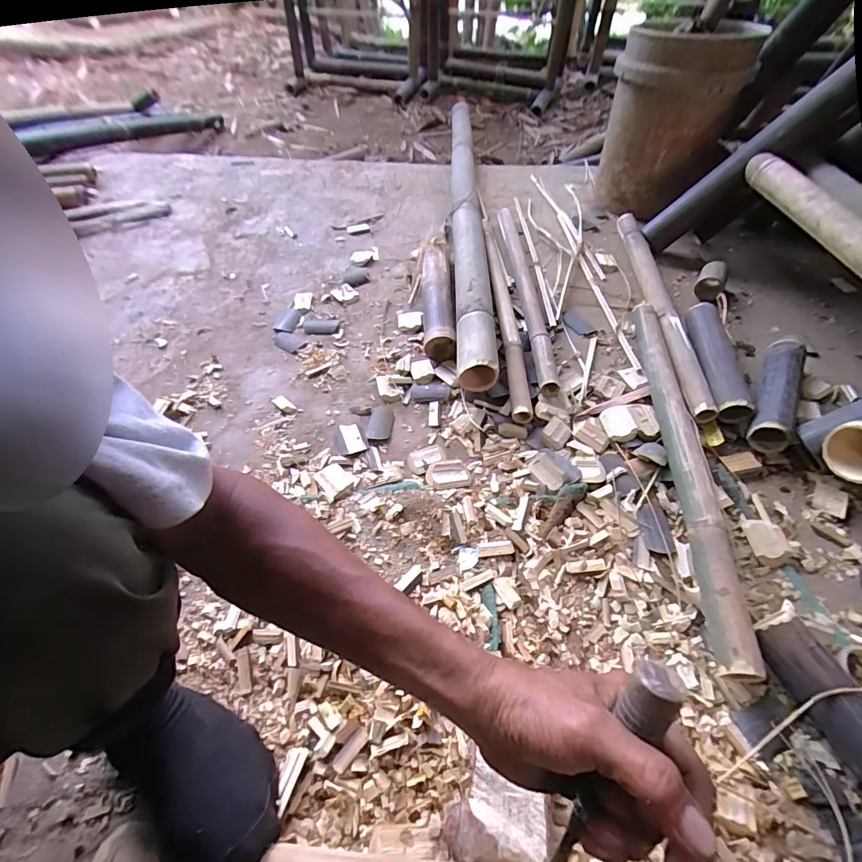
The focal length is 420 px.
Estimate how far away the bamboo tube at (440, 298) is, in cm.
88.6
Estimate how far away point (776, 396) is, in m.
0.69
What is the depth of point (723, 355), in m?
0.74
